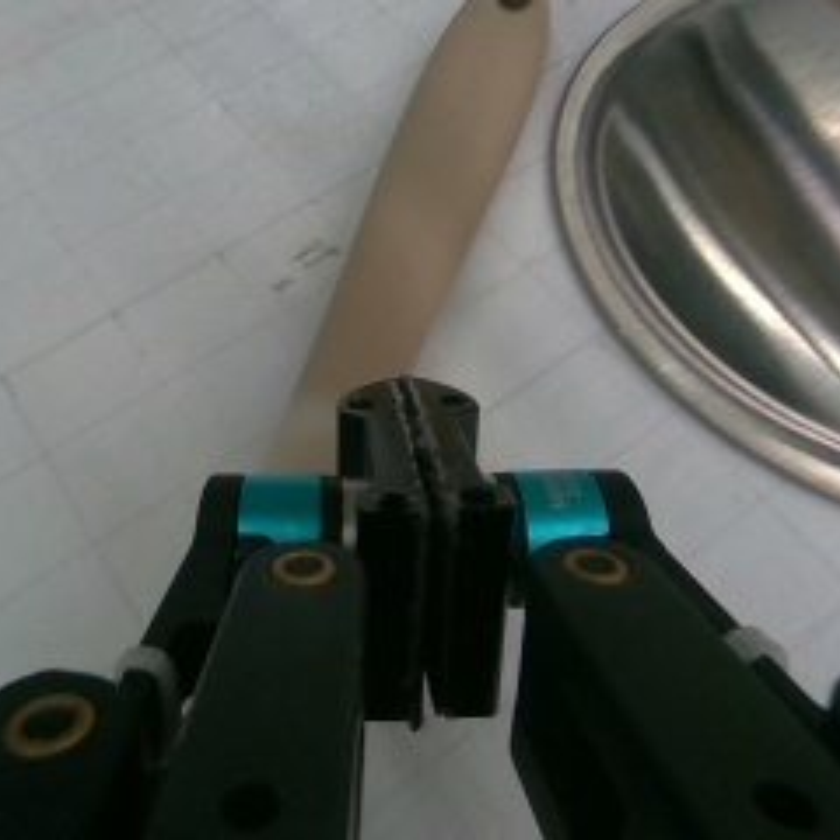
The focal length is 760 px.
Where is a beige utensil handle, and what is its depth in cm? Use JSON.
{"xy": [467, 106], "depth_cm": 14.6}
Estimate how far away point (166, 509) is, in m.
0.13
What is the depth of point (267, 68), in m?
0.18
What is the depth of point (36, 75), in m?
0.18
